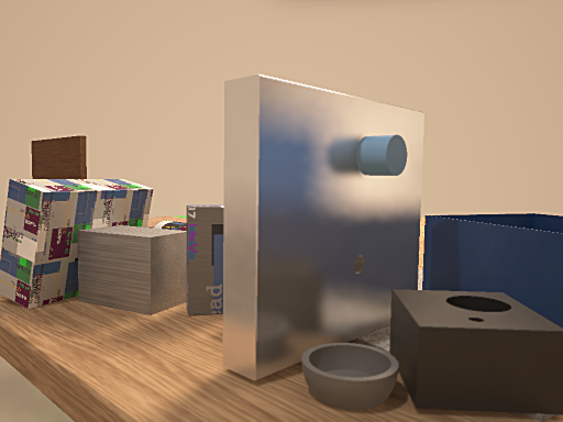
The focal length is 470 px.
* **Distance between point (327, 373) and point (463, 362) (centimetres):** 6.5
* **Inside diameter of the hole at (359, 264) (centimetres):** 1.3
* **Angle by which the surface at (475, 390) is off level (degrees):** 90
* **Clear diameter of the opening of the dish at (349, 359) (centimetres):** 4.3
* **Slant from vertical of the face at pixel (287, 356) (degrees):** 0
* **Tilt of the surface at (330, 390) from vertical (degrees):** 15
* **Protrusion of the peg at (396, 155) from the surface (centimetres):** 2.2
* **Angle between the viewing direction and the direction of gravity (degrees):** 86
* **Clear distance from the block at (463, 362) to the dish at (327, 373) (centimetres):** 0.5
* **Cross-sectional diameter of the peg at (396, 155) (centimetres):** 2.6
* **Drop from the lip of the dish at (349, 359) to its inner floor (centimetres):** 1.3
